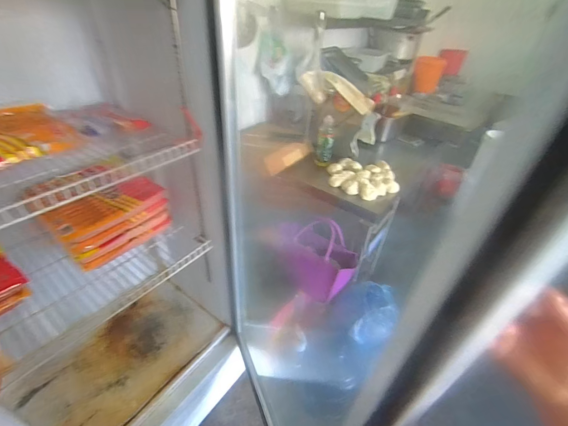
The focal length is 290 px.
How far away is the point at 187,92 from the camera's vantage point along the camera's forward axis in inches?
24.79

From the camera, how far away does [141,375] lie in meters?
0.96

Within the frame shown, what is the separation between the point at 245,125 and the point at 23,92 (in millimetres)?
1026

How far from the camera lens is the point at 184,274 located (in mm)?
1103

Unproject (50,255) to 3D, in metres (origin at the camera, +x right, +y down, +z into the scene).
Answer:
(-0.657, 0.119, 0.804)

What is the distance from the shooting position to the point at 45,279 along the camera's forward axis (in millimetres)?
729

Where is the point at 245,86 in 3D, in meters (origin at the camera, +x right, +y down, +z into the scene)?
(-0.199, -0.657, 1.482)

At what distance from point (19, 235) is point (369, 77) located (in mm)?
1505

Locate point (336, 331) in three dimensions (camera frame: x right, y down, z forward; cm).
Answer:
(22.6, 50.9, 122.1)

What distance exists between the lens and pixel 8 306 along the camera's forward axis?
0.63 metres

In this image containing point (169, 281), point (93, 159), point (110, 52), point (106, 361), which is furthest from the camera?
point (169, 281)

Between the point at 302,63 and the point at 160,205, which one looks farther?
the point at 302,63

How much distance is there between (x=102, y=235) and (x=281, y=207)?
604 millimetres

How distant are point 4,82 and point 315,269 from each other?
1.09m

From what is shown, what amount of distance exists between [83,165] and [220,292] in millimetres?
611

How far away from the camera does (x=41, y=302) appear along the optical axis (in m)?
0.69

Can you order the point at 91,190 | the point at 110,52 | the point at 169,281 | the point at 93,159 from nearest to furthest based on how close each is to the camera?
the point at 91,190 → the point at 93,159 → the point at 110,52 → the point at 169,281

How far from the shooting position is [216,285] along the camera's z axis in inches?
40.83

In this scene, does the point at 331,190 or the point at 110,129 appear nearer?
the point at 110,129

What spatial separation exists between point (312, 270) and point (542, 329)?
955 millimetres

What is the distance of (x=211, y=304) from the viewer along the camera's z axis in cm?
111.4

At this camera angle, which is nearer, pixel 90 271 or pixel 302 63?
pixel 90 271

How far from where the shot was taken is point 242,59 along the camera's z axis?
54.73 inches
